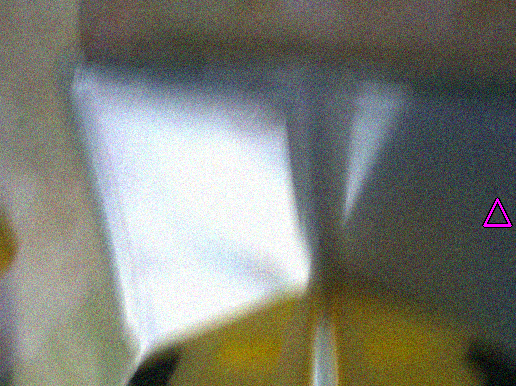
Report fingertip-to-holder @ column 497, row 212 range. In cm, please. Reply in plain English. Approximately 4.7 cm.
